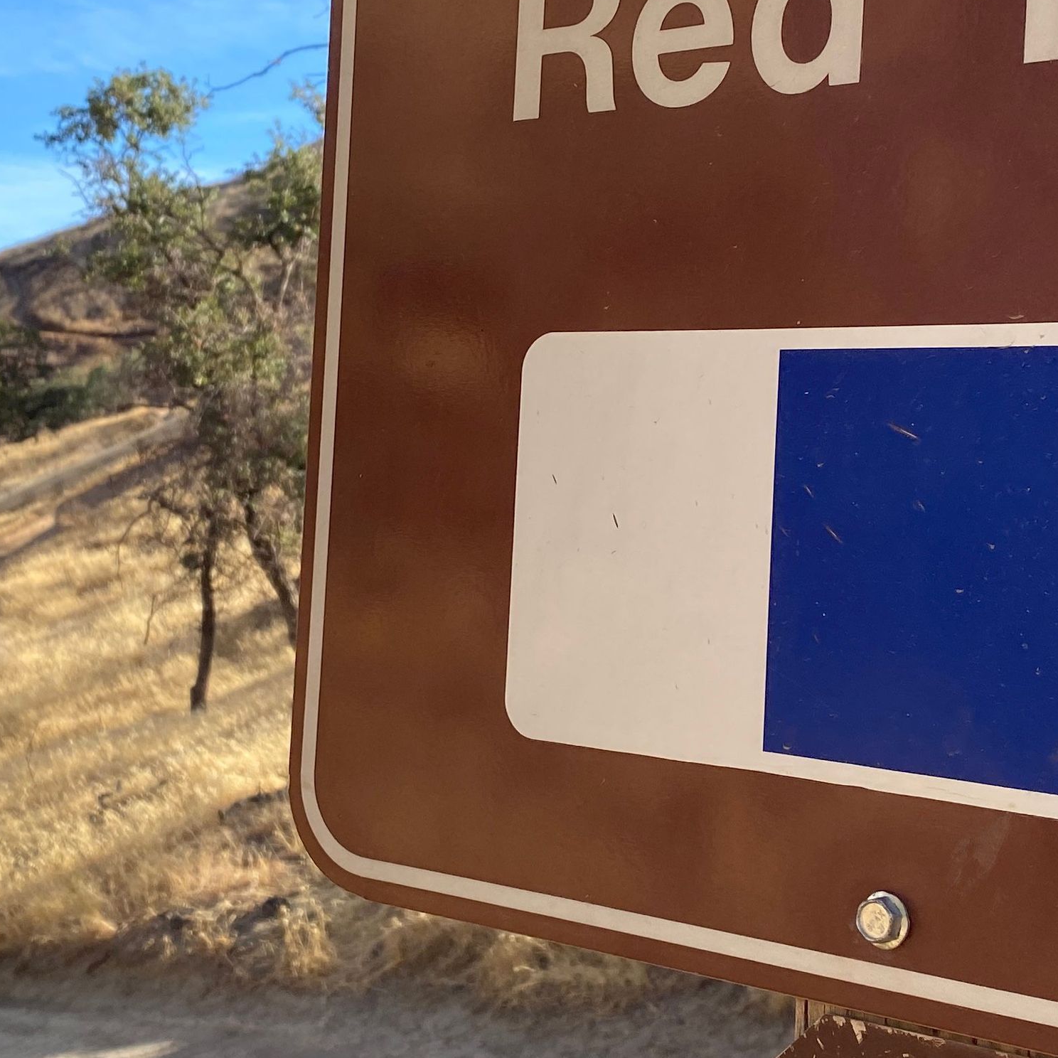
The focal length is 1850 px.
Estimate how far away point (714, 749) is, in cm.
56.2
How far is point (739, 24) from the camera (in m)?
0.589
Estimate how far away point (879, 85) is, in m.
0.554
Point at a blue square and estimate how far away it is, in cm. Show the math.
Position in the image: (973, 564)
Edge pixels: (952, 350), (995, 782)
Size in pixels = √((995 − 952)² + (782 − 350)²) = 434 px
True size ≈ 12.1 cm
Distance = focal length × true size / size in pixels = 1850 × 12.1 / 434 = 51.6 cm
